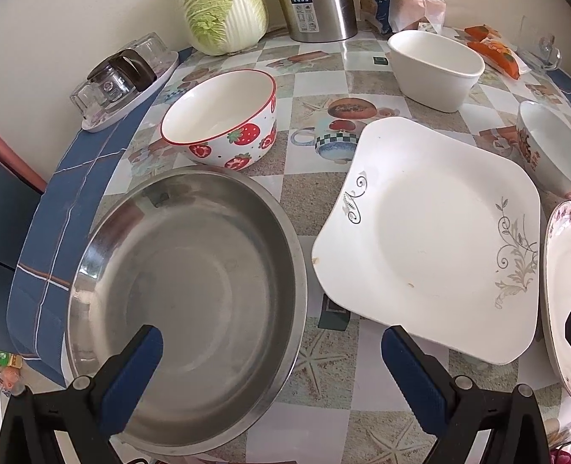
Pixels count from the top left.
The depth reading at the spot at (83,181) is 0.327m.
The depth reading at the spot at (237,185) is 0.197m.
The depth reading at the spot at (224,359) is 0.166m.
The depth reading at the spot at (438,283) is 0.153m.
